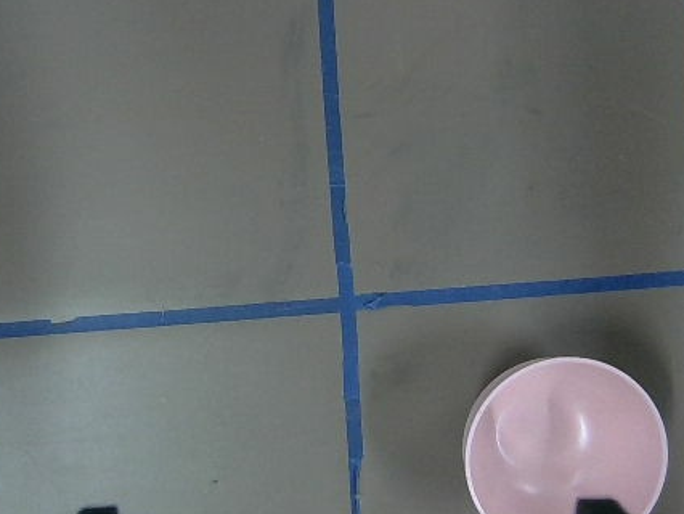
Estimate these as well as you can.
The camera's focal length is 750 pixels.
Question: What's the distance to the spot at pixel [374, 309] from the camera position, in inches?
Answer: It's roughly 18.9 inches from the lens.

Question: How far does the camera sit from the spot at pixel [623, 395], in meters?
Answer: It's roughly 0.461 meters from the lens.

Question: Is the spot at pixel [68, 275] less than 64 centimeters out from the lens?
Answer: Yes

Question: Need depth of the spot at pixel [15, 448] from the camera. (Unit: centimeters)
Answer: The camera is 46.2 centimeters from the spot at pixel [15, 448].

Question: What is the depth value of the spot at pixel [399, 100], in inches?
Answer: The spot at pixel [399, 100] sits about 18.6 inches away.

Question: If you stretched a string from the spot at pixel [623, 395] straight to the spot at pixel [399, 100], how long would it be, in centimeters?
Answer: roughly 22.6 centimeters

